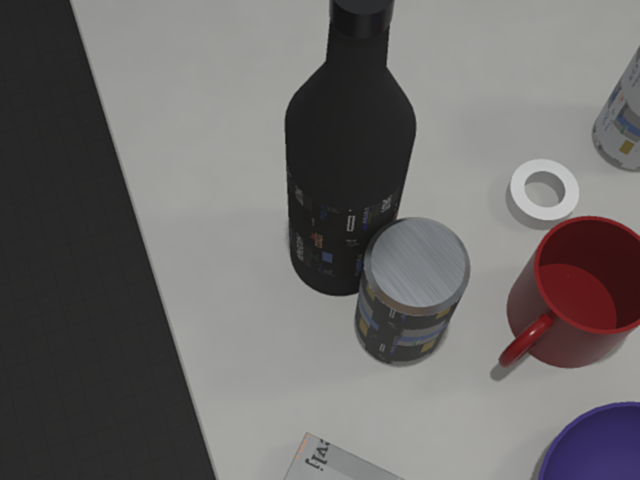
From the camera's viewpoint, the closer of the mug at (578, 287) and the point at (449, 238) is the point at (449, 238).
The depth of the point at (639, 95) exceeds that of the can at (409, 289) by 9.7 cm.
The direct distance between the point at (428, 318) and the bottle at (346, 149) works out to 12.6 cm.
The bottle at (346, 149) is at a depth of 45.3 cm.
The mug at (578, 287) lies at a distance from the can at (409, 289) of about 19.2 cm.
